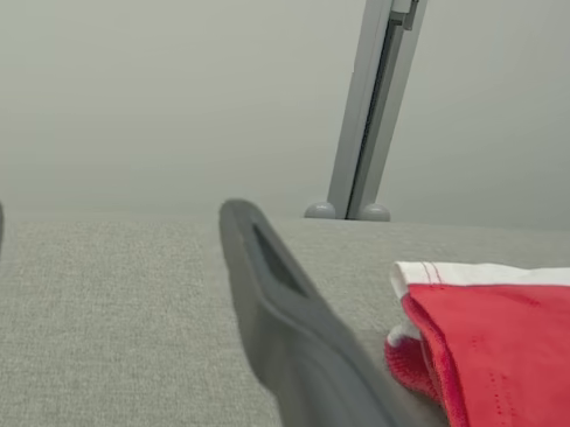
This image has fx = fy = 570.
d_depth(pixel (436, 39), pixel (214, 403))	0.46 meters.
d_depth(pixel (553, 107), pixel (502, 319))	0.52 meters.
d_depth(pixel (14, 76), pixel (535, 330))	0.36 meters.
depth at pixel (240, 23)	0.67 meters.
d(pixel (240, 23), pixel (502, 319))	0.49 meters.
